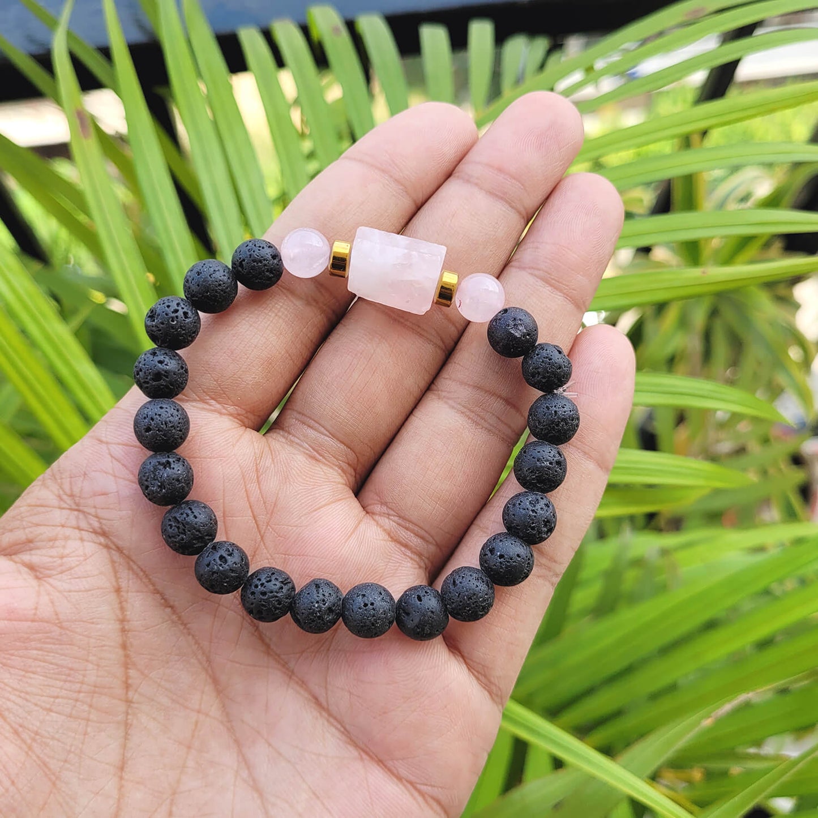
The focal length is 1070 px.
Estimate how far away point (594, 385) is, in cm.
16.4
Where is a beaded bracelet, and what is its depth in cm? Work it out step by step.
Position in the image: (398, 290)
Endpoints: (146, 329), (555, 522)
Span in pixels = sqrt((555 - 146)^2 + (522 - 329)^2) = 452 px
Real span ≈ 6.8 cm
Depth = focal length * real span / span in pixels = 1070 * 6.8 / 452 = 16.1 cm
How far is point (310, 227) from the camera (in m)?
0.173
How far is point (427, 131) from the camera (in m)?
0.172
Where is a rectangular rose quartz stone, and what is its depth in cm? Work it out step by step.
Position in the image: (395, 270)
Endpoints: (351, 255), (437, 284)
Span in pixels = sqrt((437 - 351)^2 + (284 - 255)^2) = 91 px
Real span ≈ 1.4 cm
Depth = focal length * real span / span in pixels = 1070 * 1.4 / 91 = 16.5 cm
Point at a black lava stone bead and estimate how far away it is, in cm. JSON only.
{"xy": [189, 527], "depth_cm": 15.6}
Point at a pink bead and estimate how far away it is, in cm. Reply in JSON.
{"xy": [305, 253], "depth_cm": 16.9}
